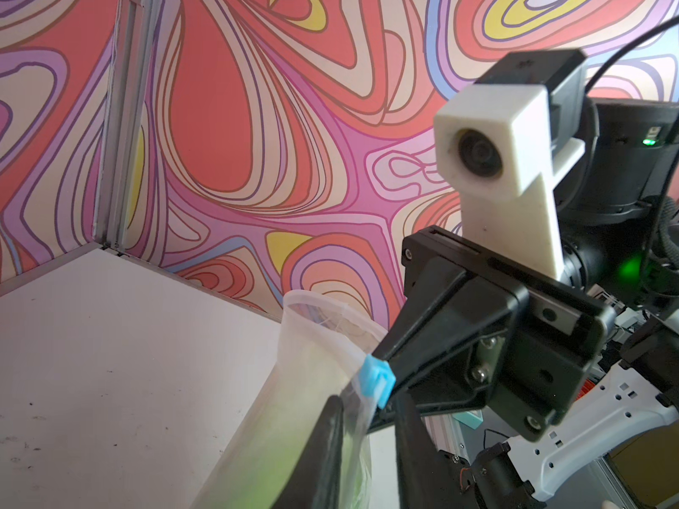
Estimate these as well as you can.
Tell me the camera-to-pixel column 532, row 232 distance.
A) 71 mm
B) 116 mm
B) 116 mm
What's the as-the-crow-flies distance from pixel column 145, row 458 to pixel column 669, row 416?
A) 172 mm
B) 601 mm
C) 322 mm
B) 601 mm
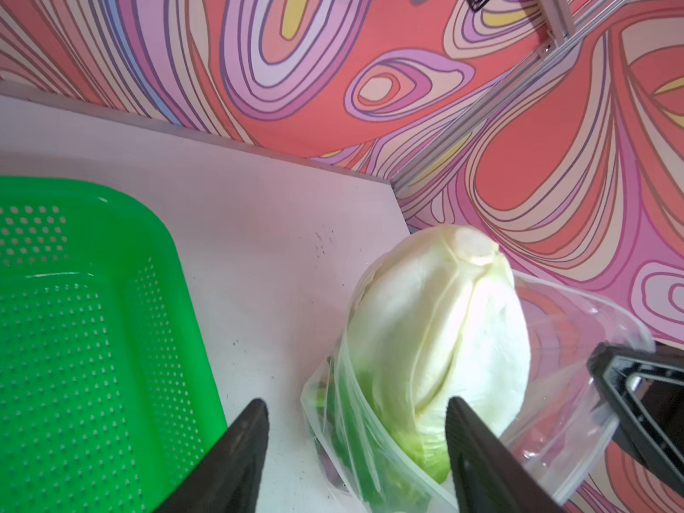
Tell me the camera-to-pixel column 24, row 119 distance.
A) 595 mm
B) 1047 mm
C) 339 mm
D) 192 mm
C) 339 mm
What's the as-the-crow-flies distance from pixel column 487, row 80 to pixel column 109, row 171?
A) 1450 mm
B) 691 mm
B) 691 mm
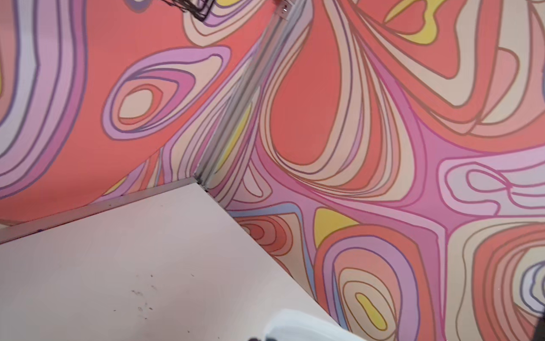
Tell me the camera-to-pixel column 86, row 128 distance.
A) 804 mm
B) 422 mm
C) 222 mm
B) 422 mm
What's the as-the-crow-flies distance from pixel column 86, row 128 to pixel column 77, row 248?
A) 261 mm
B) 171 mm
B) 171 mm
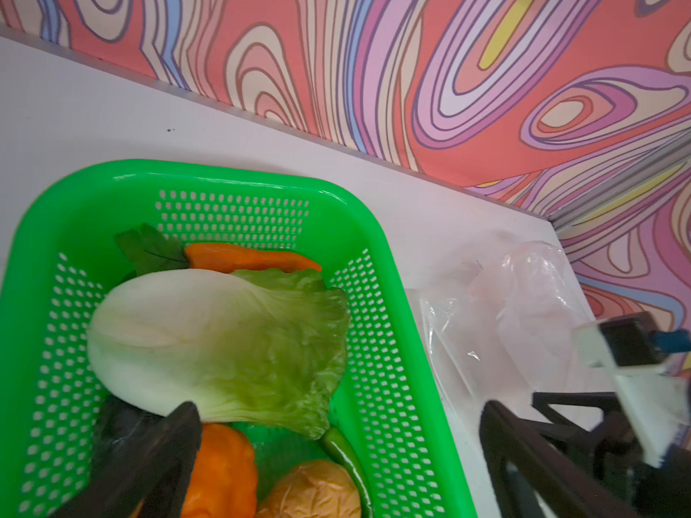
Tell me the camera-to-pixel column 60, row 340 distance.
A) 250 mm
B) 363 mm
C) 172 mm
C) 172 mm
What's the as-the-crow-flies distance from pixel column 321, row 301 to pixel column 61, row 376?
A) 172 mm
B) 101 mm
A) 172 mm
